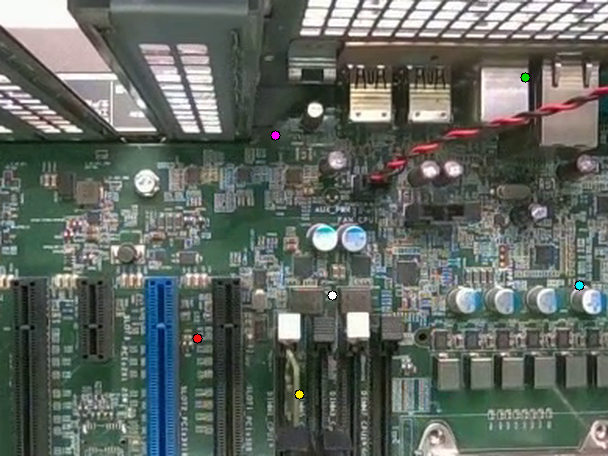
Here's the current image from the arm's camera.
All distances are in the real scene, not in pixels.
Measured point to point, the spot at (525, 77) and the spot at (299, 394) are 4.5 inches apart.
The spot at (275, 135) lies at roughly 7.8 inches from the camera.
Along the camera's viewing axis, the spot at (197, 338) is 7.6 inches out.
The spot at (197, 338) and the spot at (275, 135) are 2.7 inches apart.
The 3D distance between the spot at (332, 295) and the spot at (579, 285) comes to 3.2 inches.
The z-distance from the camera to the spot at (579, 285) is 8.1 inches.
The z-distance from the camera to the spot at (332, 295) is 7.7 inches.
